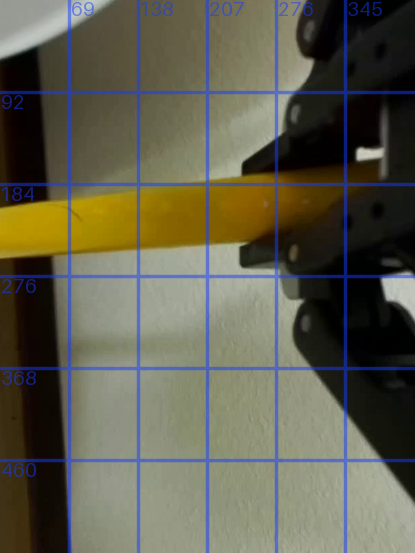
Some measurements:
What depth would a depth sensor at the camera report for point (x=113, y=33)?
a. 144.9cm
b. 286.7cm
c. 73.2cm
c. 73.2cm

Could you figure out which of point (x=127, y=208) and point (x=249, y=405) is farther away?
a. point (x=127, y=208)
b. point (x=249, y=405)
b. point (x=249, y=405)

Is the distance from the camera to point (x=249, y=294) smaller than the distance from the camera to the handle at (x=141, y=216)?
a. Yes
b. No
b. No

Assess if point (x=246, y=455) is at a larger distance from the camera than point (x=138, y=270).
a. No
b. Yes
a. No

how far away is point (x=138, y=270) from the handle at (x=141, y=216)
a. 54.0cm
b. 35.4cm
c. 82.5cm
a. 54.0cm

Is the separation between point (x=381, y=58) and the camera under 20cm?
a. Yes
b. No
a. Yes

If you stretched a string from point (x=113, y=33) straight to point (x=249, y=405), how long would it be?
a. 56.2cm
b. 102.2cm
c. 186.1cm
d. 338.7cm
a. 56.2cm

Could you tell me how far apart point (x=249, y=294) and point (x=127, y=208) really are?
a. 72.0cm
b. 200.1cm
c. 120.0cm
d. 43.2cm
d. 43.2cm

